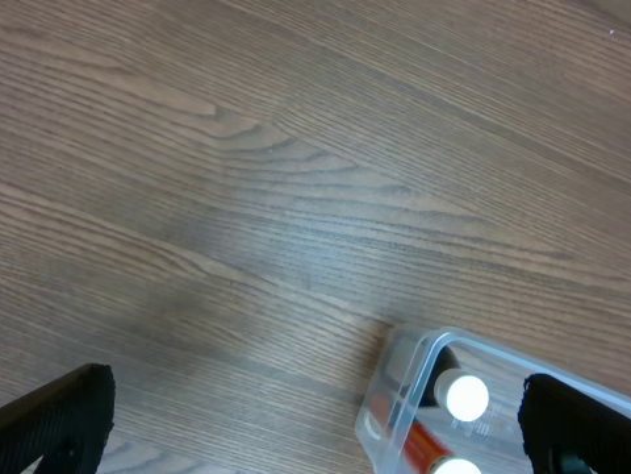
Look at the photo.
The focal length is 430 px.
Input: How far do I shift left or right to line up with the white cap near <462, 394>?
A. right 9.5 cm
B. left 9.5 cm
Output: A
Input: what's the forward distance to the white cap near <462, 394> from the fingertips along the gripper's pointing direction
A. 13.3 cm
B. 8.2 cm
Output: A
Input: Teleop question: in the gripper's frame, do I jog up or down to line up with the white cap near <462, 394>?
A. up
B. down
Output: B
